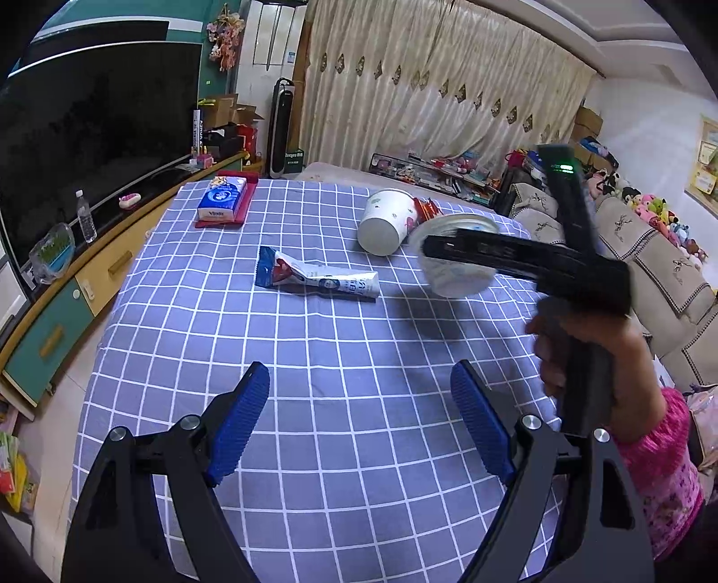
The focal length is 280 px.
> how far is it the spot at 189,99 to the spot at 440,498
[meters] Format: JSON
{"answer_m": 2.05}
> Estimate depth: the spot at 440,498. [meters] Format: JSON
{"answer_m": 0.15}
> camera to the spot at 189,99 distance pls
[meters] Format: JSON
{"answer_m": 1.17}
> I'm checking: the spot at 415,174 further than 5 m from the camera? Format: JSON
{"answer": false}
